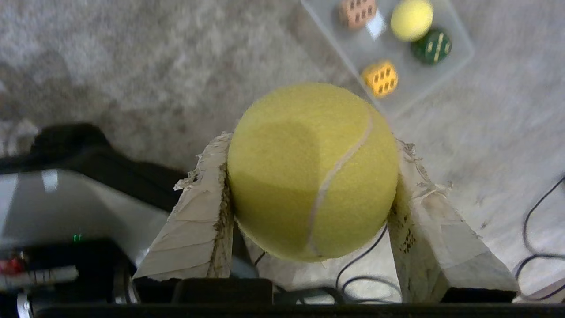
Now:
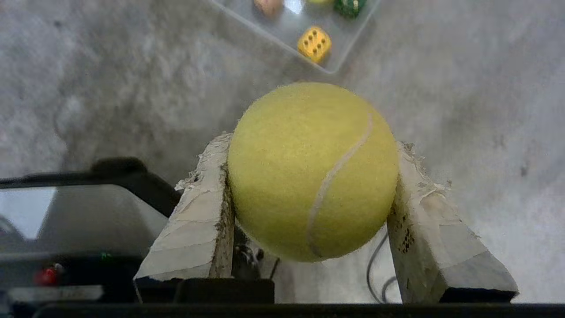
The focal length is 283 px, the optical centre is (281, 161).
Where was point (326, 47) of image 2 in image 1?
[393, 87]
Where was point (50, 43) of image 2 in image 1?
out of view
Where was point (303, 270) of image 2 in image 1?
[287, 262]
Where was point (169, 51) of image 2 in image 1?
[226, 25]
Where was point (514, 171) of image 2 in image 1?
[479, 225]
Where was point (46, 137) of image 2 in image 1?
[50, 72]
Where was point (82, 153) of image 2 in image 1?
[93, 103]
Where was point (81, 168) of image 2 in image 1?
[88, 118]
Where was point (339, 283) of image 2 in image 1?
[312, 277]
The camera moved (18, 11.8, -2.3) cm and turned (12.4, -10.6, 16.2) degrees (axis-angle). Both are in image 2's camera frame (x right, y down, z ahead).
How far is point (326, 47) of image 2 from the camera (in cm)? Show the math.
Same point in image 1: (393, 87)
Lens distortion: small
Without the rotation = (393, 87) rotated by (-12.4, 10.6, -16.2) degrees = (433, 109)
Disparity in x = 433 − 326 = 107 px
Pixels from centre = 433 − 281 = 152 px
Depth = (focal length × move right − pixels from centre × move ahead) / disparity = (283 × 18 − 152 × (-2.3)) / 107 = (5094 − (-349.6)) / 107 = 5443.6 / 107 = 50.9 cm
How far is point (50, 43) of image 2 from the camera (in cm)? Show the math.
Same point in image 1: out of view, so can't triangulate
Estimated depth ≈ 57.4 cm
